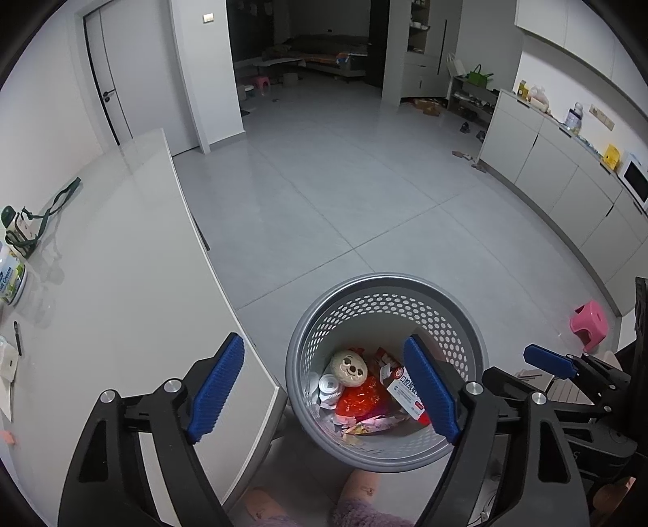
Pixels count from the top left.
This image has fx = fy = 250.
(1) Which is closer: the spot at pixel <197, 140>, the spot at pixel <343, 323>?
Solution: spot at pixel <343, 323>
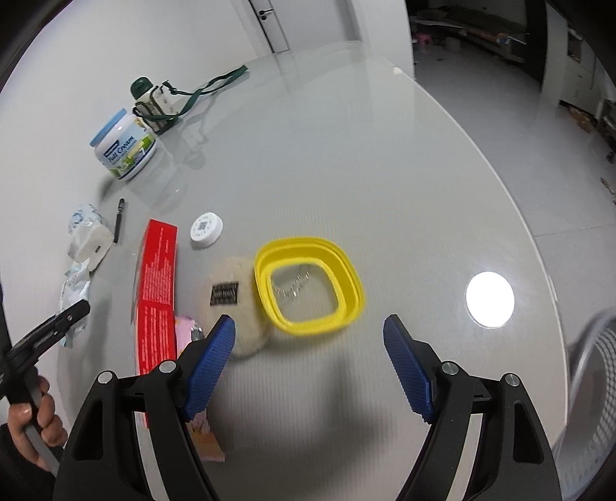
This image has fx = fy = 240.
(2) Which is closer: the spot at pixel <256, 142>, the spot at pixel <435, 176>?
Solution: spot at pixel <435, 176>
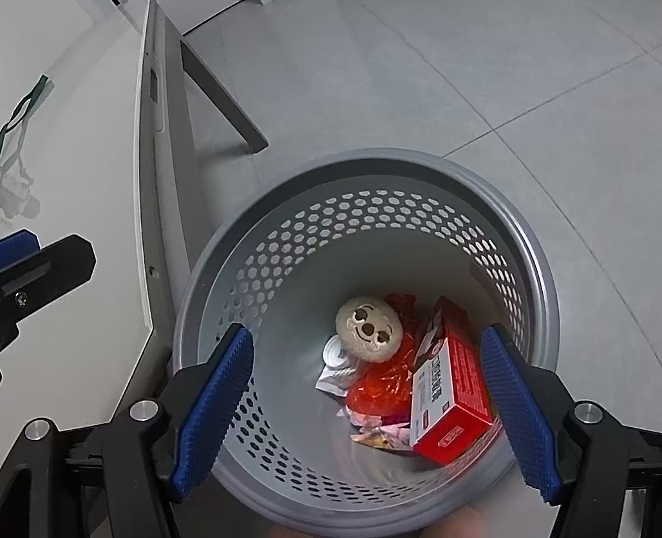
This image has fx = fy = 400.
(3) Which is closer: the spot at pixel <262, 317>, the spot at pixel <520, 55>?
Solution: spot at pixel <262, 317>
